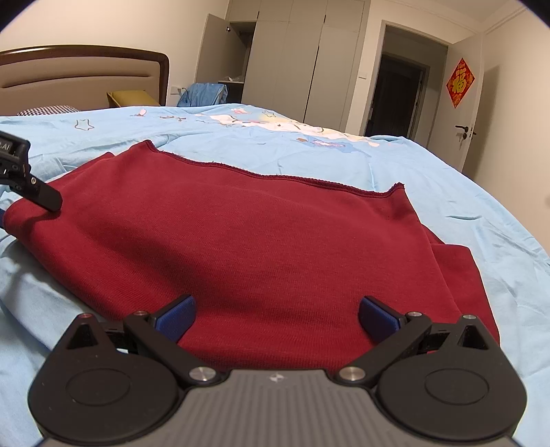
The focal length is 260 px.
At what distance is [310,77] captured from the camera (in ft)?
8.140

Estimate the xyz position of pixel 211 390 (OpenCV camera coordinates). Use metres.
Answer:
(-0.015, 0.035, 0.050)

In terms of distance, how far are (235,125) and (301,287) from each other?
37.98 inches

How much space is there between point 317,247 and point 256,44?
10.812 ft

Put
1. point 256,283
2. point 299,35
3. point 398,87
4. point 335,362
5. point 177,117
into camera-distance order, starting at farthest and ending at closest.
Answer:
point 398,87
point 299,35
point 177,117
point 256,283
point 335,362

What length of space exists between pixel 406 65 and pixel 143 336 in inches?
184.60

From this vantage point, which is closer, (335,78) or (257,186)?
(257,186)

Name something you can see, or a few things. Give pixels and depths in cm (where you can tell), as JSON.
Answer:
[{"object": "red decoration", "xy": [461, 83], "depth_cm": 164.6}, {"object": "checked pillow", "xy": [48, 111]}, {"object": "dark doorway", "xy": [395, 96], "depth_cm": 350.4}]

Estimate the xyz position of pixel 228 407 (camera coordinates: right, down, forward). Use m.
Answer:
(-0.011, 0.036, 0.045)

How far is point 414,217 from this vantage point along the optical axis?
0.267 metres

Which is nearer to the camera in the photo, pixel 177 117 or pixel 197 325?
pixel 197 325

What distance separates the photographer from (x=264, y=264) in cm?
16.4

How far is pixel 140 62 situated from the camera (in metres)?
1.512

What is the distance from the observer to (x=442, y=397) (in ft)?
0.135

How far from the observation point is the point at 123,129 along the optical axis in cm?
63.6

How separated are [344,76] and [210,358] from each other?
9.941 feet

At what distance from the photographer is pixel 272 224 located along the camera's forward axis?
19.8 centimetres

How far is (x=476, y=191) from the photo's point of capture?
568 millimetres
